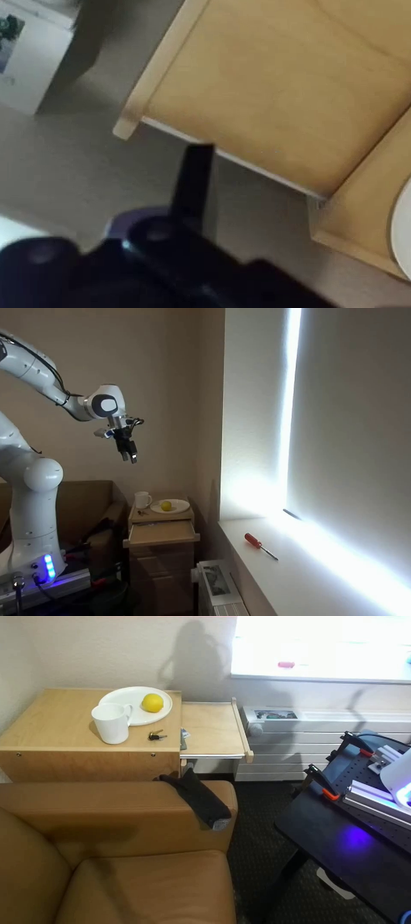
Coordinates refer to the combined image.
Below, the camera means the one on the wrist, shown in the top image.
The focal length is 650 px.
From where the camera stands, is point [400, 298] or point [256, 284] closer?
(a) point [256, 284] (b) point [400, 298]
a

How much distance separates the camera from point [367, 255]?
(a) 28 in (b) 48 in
a

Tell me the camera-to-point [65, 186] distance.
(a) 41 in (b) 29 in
b

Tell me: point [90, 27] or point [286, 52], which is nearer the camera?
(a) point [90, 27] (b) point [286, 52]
b

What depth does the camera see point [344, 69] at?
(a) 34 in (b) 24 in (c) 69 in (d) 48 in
b

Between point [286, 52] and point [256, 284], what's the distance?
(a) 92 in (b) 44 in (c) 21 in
c

